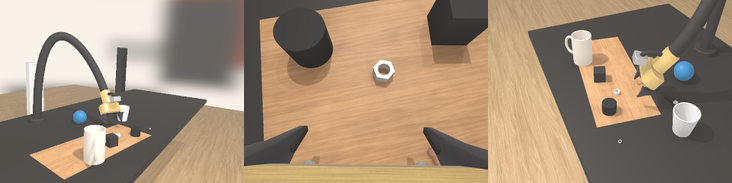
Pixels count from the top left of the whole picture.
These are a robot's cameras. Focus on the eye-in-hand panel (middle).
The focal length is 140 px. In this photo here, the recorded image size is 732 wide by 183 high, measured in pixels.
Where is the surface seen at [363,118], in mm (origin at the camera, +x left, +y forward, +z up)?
(3, 138, -26)

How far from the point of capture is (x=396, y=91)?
14.5 centimetres

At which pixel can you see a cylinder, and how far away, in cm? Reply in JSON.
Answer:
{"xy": [304, 36], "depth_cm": 12.2}

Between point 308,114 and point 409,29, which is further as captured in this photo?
point 409,29

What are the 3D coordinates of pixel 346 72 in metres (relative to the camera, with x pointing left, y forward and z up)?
(0.021, 0.150, 0.020)

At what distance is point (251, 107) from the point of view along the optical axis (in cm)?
13.9

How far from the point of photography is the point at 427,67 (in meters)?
0.15

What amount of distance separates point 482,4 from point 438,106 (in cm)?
9.9

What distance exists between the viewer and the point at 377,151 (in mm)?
130

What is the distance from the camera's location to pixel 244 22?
0.16 meters

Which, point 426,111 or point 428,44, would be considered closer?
point 426,111

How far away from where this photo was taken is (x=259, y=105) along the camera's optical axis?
0.458 feet

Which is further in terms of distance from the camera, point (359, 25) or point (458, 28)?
point (359, 25)

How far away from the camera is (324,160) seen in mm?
127

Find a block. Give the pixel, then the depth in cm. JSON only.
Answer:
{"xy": [457, 21], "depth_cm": 12.5}

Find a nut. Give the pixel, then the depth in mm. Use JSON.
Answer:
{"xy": [385, 66], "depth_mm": 147}

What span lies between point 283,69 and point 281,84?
0.65 inches

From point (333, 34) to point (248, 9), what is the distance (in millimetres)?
110

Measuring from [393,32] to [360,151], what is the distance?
0.13 m

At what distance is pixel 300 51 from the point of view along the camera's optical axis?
0.390ft
